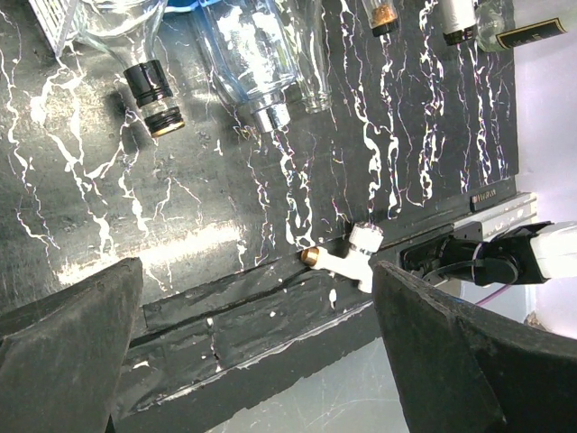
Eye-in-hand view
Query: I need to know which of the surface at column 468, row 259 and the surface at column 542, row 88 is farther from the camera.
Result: The surface at column 542, row 88.
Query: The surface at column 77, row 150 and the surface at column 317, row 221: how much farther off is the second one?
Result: 6.2 inches.
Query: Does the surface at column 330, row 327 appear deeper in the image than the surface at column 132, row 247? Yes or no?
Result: Yes.
